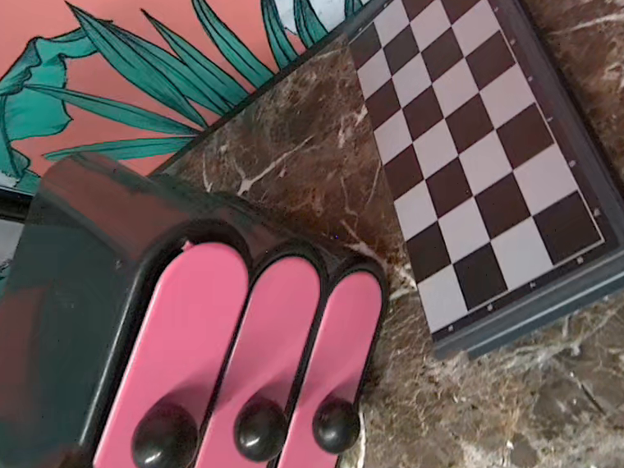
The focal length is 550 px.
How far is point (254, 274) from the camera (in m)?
0.304
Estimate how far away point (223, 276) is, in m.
0.287
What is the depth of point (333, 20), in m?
0.534
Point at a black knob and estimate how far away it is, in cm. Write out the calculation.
Position in the image: (164, 440)
Edge pixels: (140, 424), (190, 461)
Size in pixels = √((190 − 140)² + (461 − 424)²) = 62 px
True size ≈ 3.1 cm
Distance from the camera = focal length × true size / size in pixels = 550 × 3.1 / 62 = 27.5 cm
